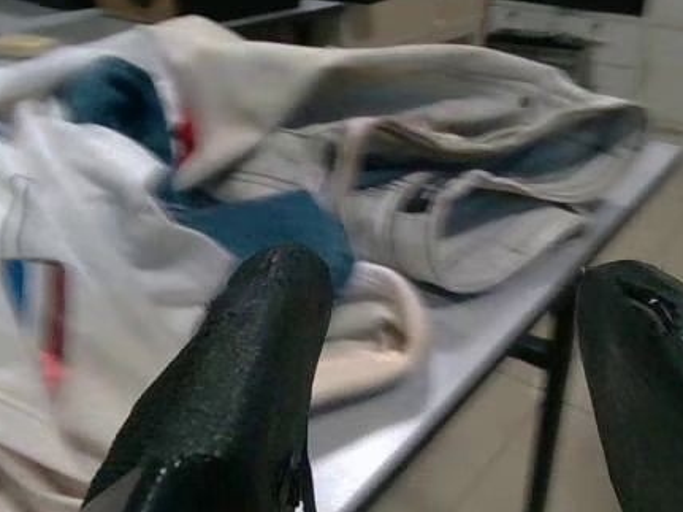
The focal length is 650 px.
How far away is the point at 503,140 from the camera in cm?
39.5

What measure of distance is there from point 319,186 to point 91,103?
0.115 meters

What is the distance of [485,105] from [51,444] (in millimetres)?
347

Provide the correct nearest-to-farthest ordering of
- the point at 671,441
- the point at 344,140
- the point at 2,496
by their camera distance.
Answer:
the point at 671,441 < the point at 2,496 < the point at 344,140

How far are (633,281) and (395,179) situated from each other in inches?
10.44

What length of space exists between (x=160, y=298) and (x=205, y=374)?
187 mm

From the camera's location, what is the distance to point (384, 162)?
36.2 centimetres

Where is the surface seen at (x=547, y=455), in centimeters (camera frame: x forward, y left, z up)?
(69.3, -22.6, -22.0)

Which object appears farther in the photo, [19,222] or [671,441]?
[19,222]

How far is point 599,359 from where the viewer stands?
9.0cm

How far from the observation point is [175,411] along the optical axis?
0.064 m

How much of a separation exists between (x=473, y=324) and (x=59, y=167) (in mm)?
199

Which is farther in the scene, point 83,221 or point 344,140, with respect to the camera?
point 344,140

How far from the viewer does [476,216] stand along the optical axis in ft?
1.206

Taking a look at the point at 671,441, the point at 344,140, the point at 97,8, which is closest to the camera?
the point at 671,441

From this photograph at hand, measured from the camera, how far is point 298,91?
1.252 feet

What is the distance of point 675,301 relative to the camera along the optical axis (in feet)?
0.246

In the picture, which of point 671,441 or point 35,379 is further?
point 35,379

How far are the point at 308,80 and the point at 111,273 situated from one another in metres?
0.194

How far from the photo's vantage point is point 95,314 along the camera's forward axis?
8.91 inches

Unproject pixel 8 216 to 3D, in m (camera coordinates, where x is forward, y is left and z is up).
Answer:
(0.223, 0.111, 0.013)

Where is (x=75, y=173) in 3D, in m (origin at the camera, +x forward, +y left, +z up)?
(0.251, 0.100, 0.031)

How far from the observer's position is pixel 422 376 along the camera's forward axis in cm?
29.4
